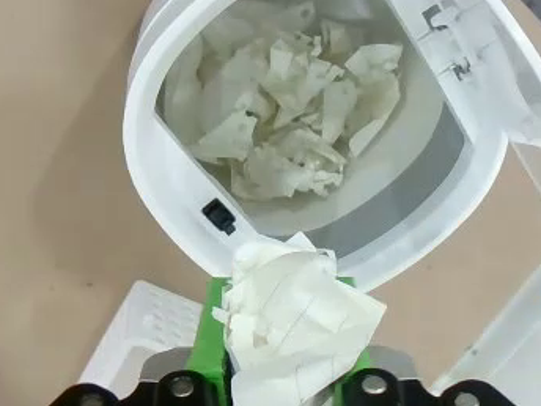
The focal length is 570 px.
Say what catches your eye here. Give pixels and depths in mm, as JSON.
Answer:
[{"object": "crumpled white paper wad", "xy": [293, 295], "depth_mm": 118}]

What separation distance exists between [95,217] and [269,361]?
0.818ft

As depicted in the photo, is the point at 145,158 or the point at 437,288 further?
the point at 437,288

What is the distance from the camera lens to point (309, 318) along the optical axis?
115 mm

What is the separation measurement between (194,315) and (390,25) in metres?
0.22

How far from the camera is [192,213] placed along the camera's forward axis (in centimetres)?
20.1

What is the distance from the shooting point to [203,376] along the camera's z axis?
0.11 metres

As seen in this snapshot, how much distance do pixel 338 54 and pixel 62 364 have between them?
0.28m

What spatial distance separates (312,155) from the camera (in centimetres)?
28.4

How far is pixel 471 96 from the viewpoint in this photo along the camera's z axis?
201 millimetres

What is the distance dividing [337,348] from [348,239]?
13.8cm

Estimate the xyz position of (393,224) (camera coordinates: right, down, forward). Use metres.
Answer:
(0.052, 0.009, 0.237)

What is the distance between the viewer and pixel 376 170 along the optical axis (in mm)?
278

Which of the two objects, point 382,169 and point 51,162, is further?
point 51,162

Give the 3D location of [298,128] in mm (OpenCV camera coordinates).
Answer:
(13, -37, 284)

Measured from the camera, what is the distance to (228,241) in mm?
208

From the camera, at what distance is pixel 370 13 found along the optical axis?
25.7 cm
